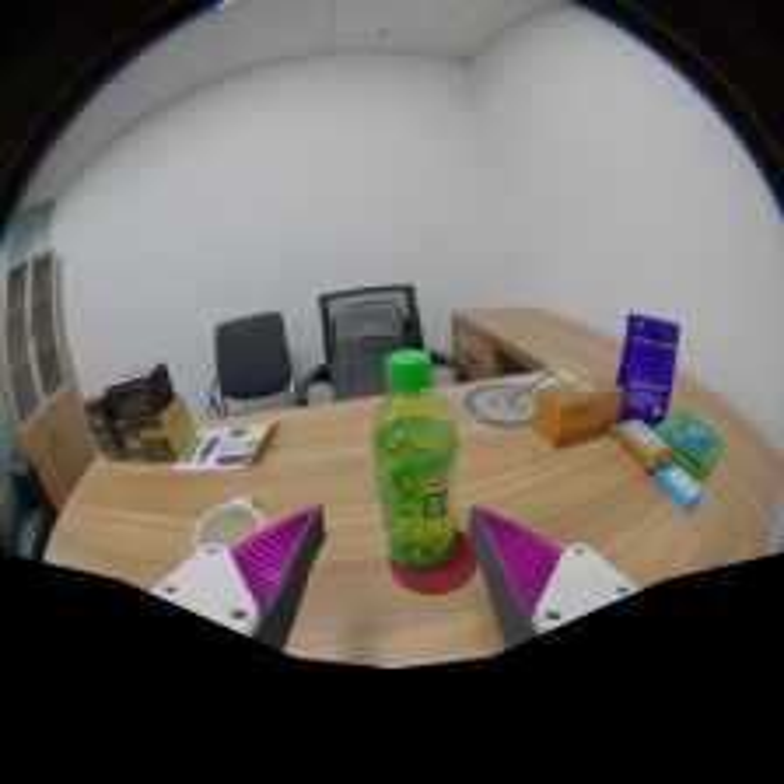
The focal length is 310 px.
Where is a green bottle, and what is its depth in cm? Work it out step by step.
Position in the image: (418, 463)
Endpoints: (376, 460), (453, 460)
Size in the image = 453 − 376 = 77 px
Physical size ≈ 5.2 cm
Distance = focal length × physical size ÷ size in the image = 310 × 5.2 ÷ 77 = 20.9 cm
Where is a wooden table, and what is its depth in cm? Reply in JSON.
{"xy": [369, 603], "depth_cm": 22.5}
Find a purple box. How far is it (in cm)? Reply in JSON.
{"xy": [649, 362], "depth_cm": 38.3}
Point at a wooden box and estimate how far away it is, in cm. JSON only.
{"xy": [572, 411], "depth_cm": 37.5}
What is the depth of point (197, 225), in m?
1.24
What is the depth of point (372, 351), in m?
1.16
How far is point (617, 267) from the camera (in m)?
0.79
